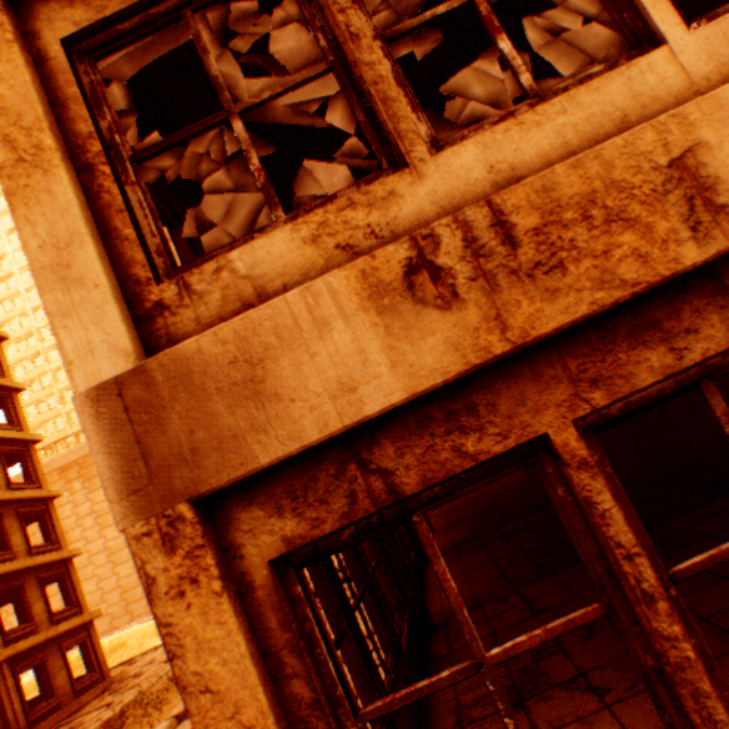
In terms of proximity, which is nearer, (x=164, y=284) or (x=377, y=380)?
(x=377, y=380)

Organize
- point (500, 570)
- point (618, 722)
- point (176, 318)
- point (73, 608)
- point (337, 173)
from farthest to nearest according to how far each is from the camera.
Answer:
point (73, 608)
point (500, 570)
point (337, 173)
point (618, 722)
point (176, 318)

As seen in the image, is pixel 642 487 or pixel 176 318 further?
pixel 642 487

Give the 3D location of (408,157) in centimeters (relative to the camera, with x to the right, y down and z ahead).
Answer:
(22, -100, 242)

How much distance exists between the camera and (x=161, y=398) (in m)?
2.16

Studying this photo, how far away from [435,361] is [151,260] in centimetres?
153

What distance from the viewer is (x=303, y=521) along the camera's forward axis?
2.09 metres

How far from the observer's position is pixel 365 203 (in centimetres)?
239

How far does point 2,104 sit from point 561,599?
21.3ft

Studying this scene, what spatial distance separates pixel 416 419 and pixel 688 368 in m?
1.22

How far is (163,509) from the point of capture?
2.05 metres

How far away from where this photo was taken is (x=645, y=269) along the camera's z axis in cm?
203

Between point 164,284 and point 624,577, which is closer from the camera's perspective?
point 624,577

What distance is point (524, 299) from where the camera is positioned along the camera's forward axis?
2.07 m

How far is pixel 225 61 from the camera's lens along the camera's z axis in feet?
13.3

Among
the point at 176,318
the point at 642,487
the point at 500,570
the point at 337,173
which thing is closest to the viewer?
the point at 176,318

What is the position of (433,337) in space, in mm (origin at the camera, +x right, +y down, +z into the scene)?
(307, -108, 2076)

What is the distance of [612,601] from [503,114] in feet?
7.80

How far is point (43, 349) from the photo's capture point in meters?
63.3

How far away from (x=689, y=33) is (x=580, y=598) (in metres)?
5.18

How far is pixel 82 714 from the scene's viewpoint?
16.9m

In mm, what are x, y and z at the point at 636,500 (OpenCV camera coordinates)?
(4859, 2444, 8074)

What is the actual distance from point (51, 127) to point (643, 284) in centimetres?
297
